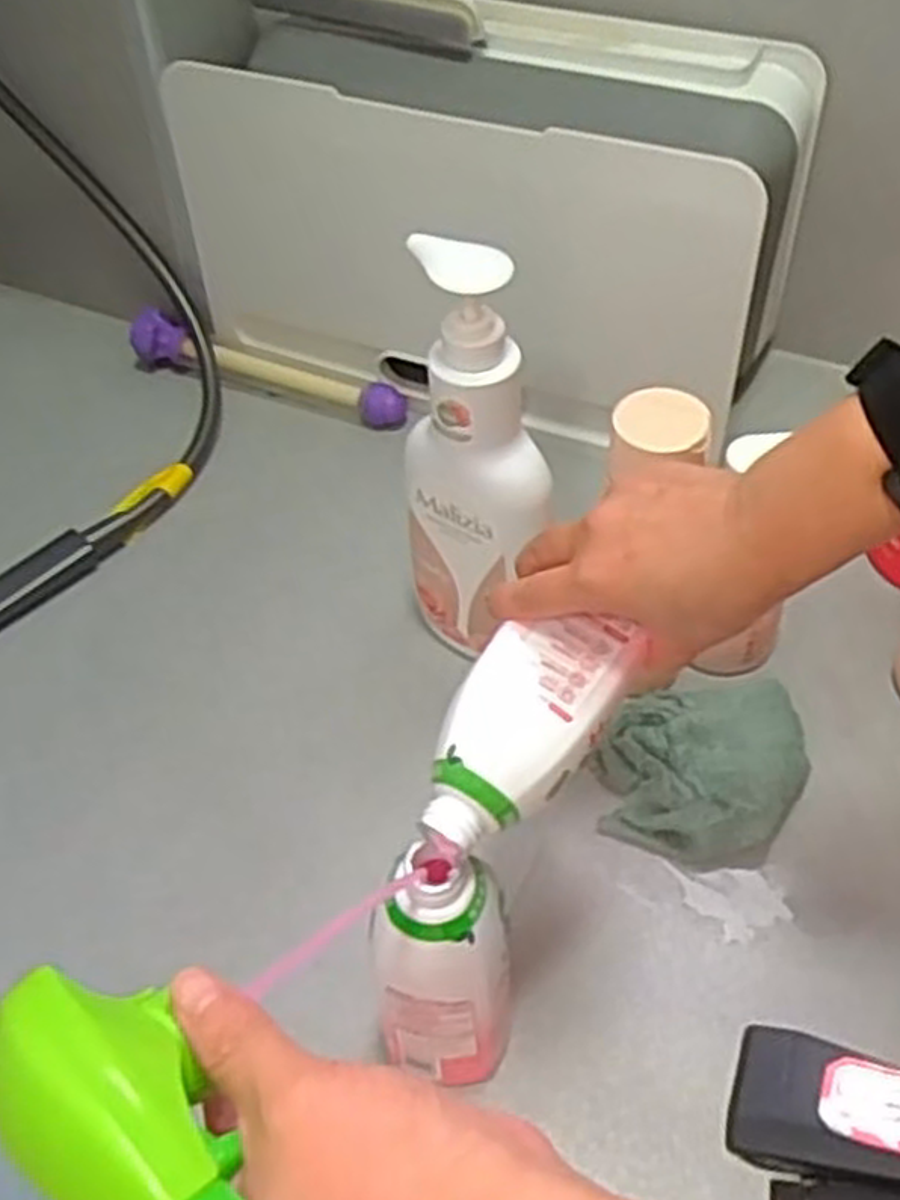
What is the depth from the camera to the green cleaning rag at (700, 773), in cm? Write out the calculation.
Edges: (593, 770), (810, 770)
Physical size across the line of sight ≈ 13.6 cm
Size in pixels = 810 - 593 = 217 px
Focal length ≈ 1110 px
Distance from the camera = focal length * physical size / size in pixels = 1110 * 13.6 / 217 = 69.6 cm
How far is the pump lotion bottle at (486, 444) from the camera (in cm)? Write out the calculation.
Edges: (475, 243), (475, 656)
Physical size across the line of sight ≈ 25.6 cm
Size in pixels = 656 - 243 = 413 px
Distance from the camera = focal length * physical size / size in pixels = 1110 * 25.6 / 413 = 68.8 cm
